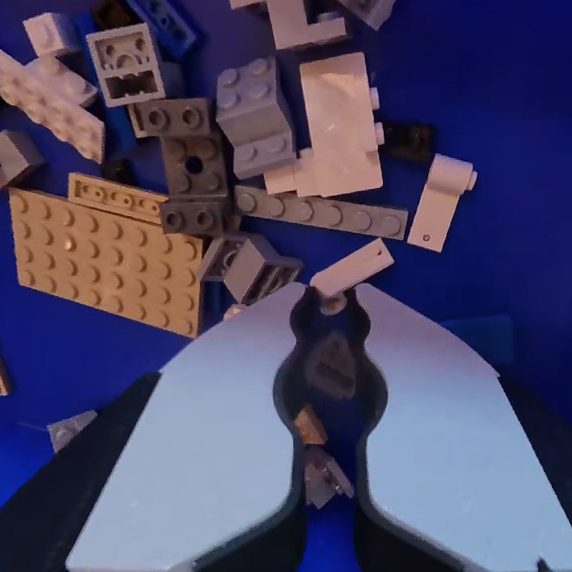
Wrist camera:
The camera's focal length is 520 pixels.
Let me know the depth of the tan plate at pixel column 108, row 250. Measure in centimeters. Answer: 16.0 centimeters.
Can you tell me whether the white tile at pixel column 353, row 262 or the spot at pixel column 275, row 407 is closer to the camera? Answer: The spot at pixel column 275, row 407.
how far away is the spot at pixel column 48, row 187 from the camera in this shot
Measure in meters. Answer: 0.168 meters.
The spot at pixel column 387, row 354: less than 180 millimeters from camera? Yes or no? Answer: Yes.
